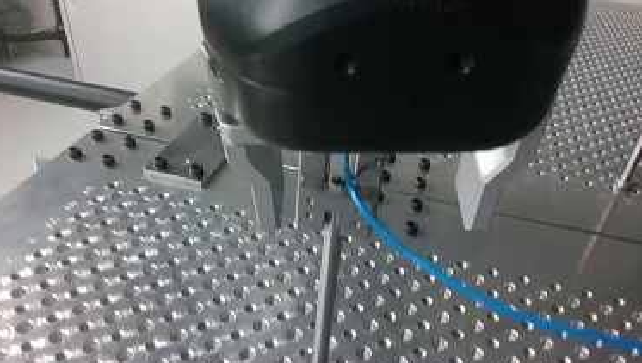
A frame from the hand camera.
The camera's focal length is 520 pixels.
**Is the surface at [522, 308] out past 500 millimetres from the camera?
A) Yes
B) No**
B

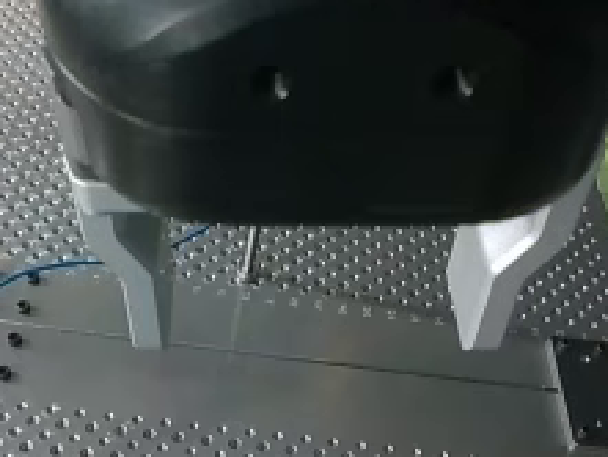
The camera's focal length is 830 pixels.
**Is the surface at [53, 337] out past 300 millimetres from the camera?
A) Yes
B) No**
A

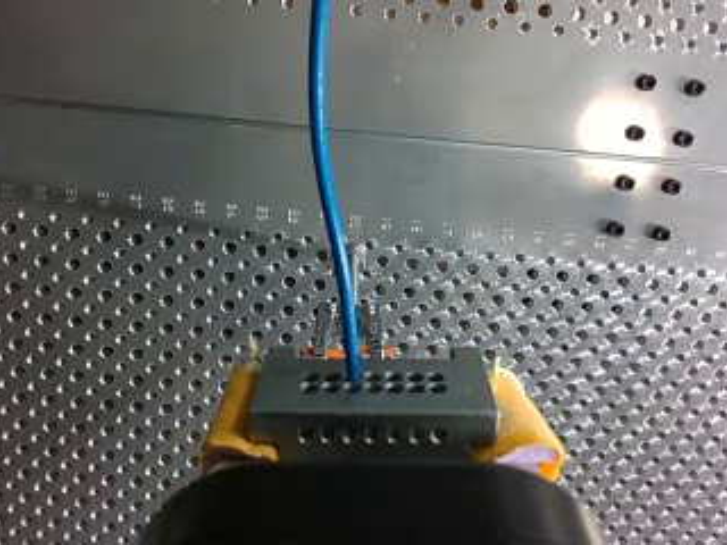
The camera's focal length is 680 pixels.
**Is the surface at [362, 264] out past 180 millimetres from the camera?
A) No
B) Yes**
B

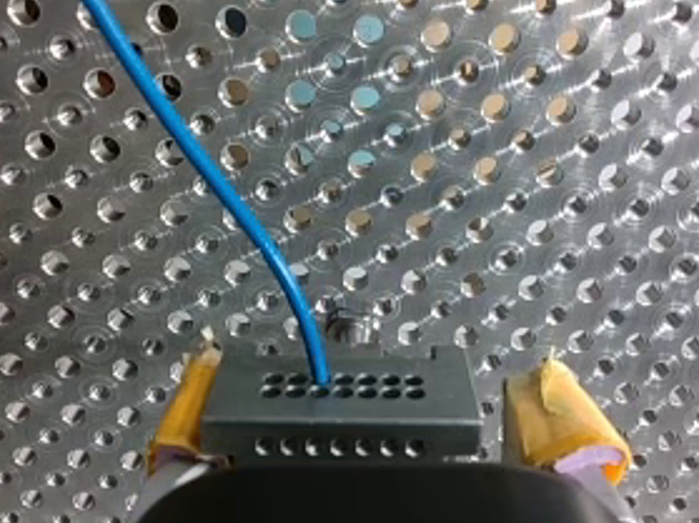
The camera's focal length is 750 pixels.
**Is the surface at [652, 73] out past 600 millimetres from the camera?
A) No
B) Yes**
A

